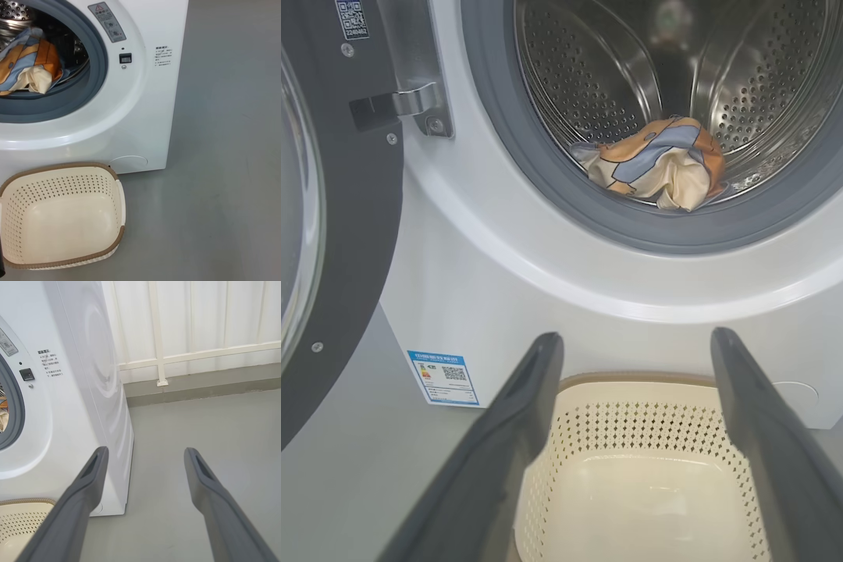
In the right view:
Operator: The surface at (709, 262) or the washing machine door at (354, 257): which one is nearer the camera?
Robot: Should be the washing machine door at (354, 257).
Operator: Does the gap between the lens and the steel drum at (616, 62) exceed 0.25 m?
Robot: yes
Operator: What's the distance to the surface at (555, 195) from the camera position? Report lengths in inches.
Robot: Roughly 12.9 in from the viewpoint.
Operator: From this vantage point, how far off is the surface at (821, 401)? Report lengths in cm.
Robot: That's 42.4 cm.
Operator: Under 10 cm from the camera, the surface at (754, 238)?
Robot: no
